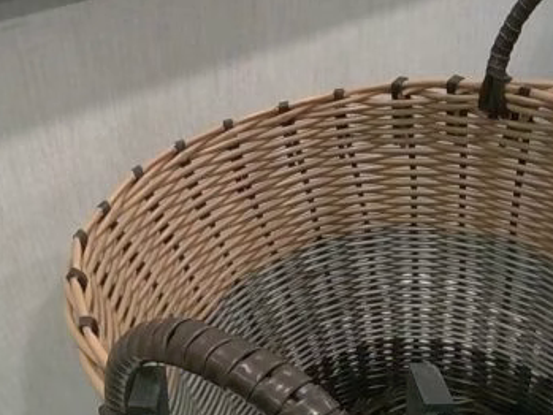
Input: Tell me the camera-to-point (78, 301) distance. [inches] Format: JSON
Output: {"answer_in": 11.4}
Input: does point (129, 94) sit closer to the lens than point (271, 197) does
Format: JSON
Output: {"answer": false}
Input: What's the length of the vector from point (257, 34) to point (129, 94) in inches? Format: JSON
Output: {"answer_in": 6.0}
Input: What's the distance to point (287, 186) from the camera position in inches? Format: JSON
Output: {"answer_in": 18.2}
